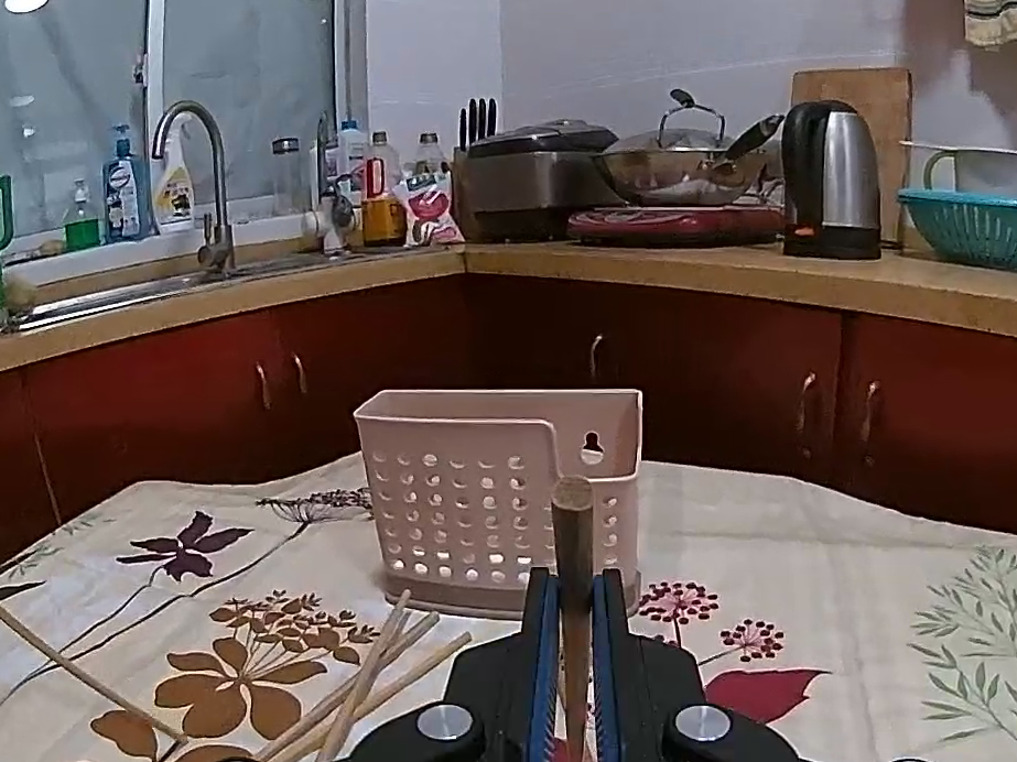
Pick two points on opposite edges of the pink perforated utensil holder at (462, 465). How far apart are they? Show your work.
Actual size ≈ 15.6 cm
Opposite edges: (498, 391), (499, 616)
Apparent size = √((499 - 498)² + (616 - 391)²) = 225 px
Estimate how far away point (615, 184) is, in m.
1.162
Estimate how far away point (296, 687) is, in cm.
38.1
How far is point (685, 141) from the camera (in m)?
1.043
